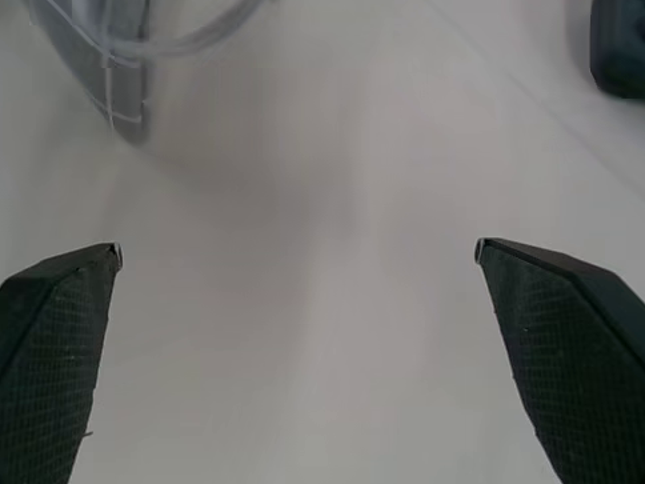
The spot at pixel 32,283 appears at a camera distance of 71 millimeters.
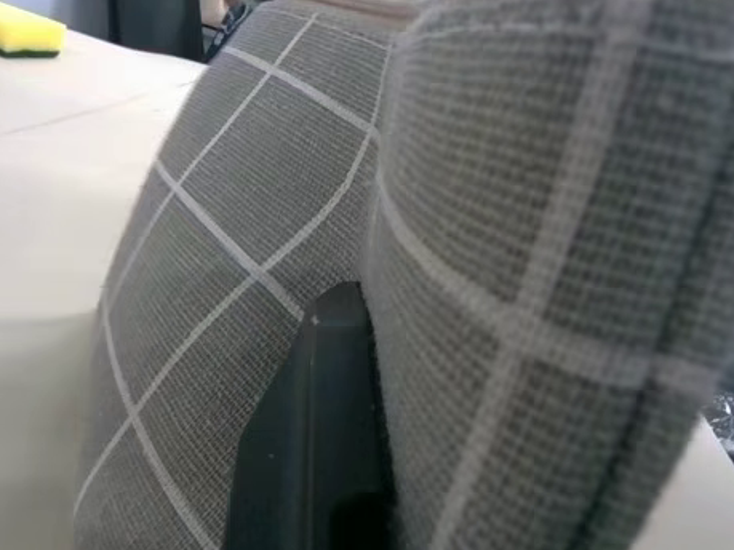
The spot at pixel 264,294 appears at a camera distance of 101 millimeters.
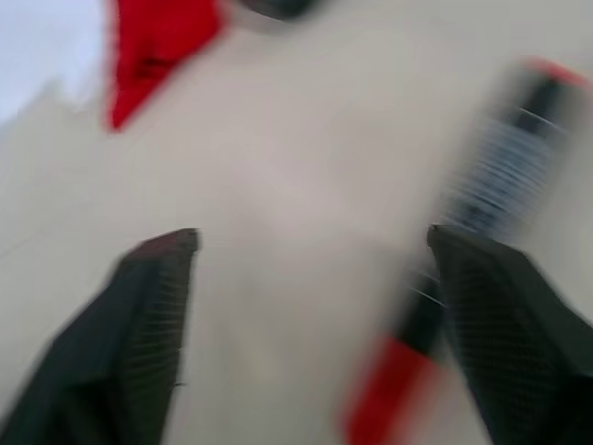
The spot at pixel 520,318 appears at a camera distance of 65 millimeters.
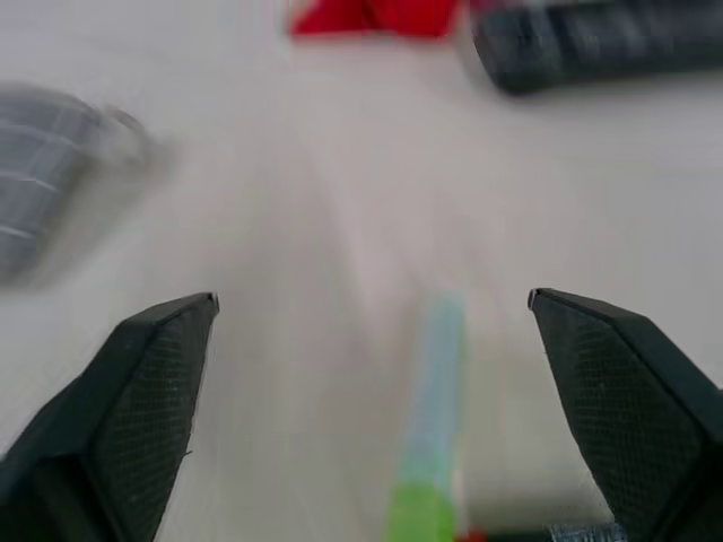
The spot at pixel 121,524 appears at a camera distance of 61 millimeters.
